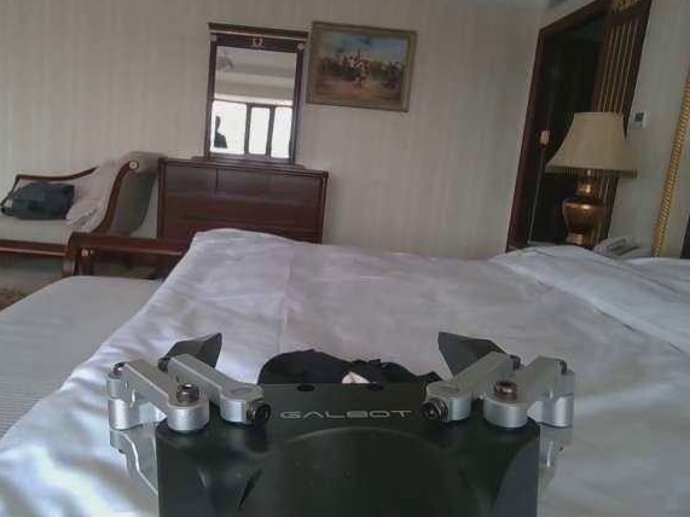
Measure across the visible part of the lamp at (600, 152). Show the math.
Physical size ≈ 59.5 cm
Opposite edges: (564, 219), (621, 115)
Apparent size = √((621 - 564)² + (219 - 115)²) = 119 px
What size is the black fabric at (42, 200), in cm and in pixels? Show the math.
Physical size ≈ 49.6 cm
Opposite edges: (3, 200), (73, 200)
Apparent size = 73 - 3 = 70 px
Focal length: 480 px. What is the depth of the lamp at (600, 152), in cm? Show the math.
Distance from the camera = focal length × physical size / apparent size = 480 × 59.5 / 119 = 240.0 cm
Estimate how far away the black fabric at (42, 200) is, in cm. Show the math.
Distance from the camera = focal length × physical size / apparent size = 480 × 49.6 / 70 = 340.1 cm
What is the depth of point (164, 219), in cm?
329.6
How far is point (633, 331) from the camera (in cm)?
109.0
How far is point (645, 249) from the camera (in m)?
2.244
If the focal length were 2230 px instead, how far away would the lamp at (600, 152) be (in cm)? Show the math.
Distance from the camera = focal length × physical size / apparent size = 2230 × 59.5 / 119 = 1115.0 cm
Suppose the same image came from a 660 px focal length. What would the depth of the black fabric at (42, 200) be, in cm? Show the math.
Distance from the camera = focal length × physical size / apparent size = 660 × 49.6 / 70 = 467.7 cm
